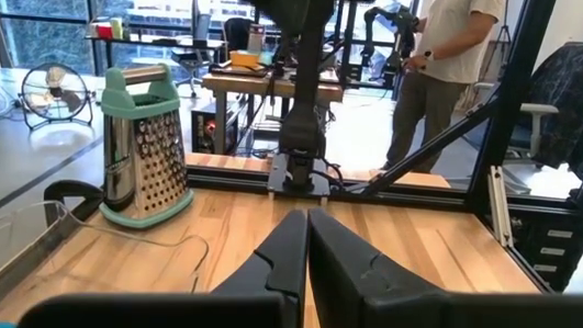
the spot at pixel (4,193) or the spot at pixel (342,232) in front = spot at pixel (342,232)
the spot at pixel (12,233) or the spot at pixel (159,1) in front = spot at pixel (12,233)
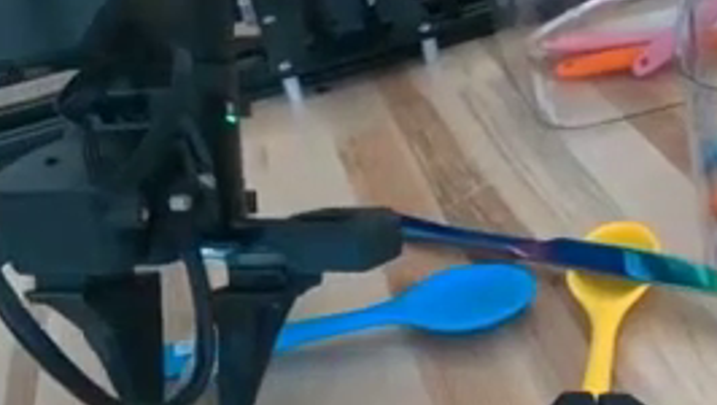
the spot at pixel (55,195) or the spot at pixel (594,1) in front = spot at pixel (55,195)
the spot at pixel (208,292) or the spot at pixel (529,157) in front = spot at pixel (208,292)
